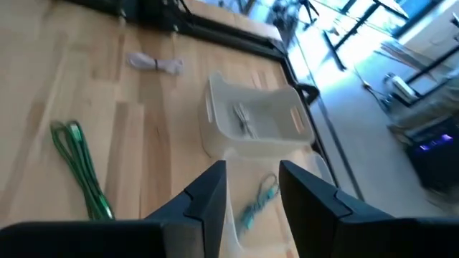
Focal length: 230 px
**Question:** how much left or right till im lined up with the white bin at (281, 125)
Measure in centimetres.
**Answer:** 9.2 cm right

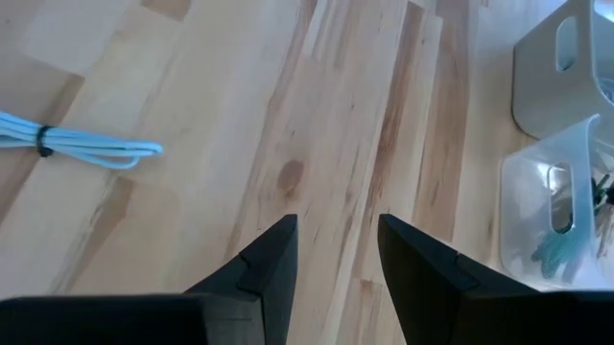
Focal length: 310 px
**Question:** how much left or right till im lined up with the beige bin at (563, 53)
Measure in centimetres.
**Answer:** 22.4 cm right

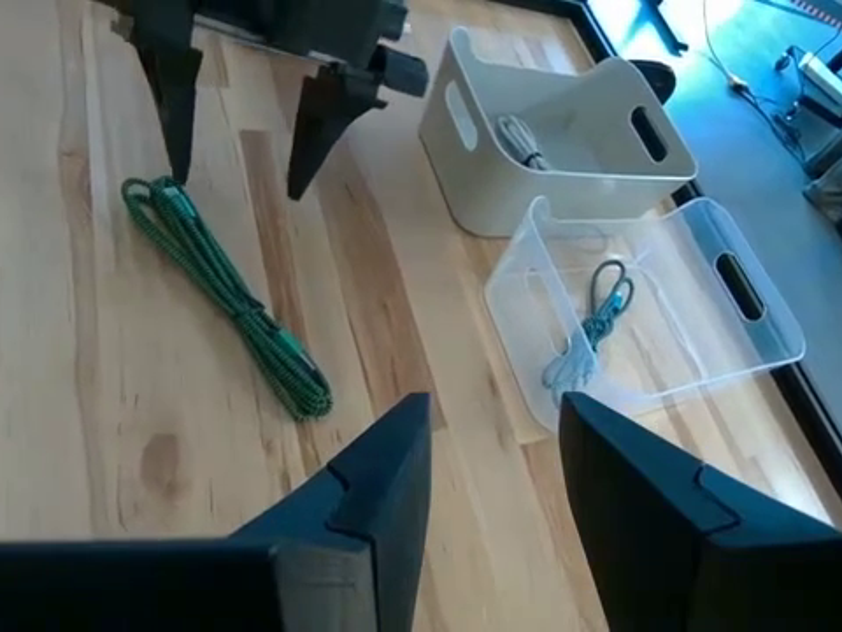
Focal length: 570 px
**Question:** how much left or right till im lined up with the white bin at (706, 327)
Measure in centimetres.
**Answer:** 20.9 cm right

